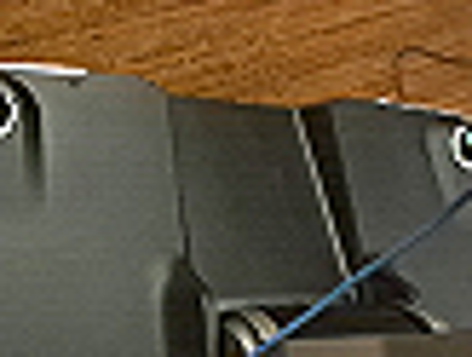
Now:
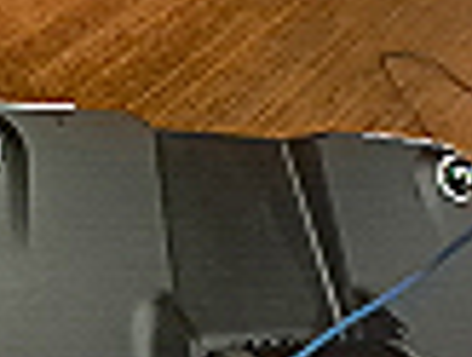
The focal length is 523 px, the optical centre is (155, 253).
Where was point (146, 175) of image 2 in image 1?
[160, 139]
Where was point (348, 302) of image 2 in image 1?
[359, 267]
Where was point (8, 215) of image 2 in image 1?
[24, 177]
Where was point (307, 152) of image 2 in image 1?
[319, 119]
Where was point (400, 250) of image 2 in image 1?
[411, 217]
